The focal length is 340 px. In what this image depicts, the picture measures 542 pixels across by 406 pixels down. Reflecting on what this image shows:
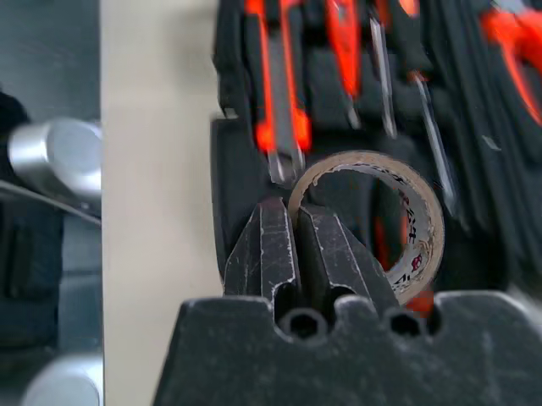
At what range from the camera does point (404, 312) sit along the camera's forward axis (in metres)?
0.063

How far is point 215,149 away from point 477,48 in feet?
0.547

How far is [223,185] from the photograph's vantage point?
17.0 cm

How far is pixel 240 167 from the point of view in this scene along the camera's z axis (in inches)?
6.86

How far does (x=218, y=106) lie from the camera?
0.702 ft

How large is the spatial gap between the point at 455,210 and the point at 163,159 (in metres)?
0.166

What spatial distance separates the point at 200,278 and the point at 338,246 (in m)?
0.121

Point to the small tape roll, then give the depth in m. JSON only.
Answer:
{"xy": [373, 220], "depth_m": 0.166}

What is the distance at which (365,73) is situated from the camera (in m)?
0.200

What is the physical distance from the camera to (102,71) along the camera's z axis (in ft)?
0.724

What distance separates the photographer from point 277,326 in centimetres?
6.3

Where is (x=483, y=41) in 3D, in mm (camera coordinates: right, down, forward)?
(130, -95, 201)

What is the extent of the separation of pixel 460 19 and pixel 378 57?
56mm

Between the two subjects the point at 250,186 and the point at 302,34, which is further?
the point at 302,34

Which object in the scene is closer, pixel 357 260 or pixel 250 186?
pixel 357 260

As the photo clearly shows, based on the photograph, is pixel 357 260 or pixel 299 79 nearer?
pixel 357 260

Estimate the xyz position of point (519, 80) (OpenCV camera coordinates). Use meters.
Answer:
(0.145, -0.068, 0.192)

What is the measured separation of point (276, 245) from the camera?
7.4 centimetres
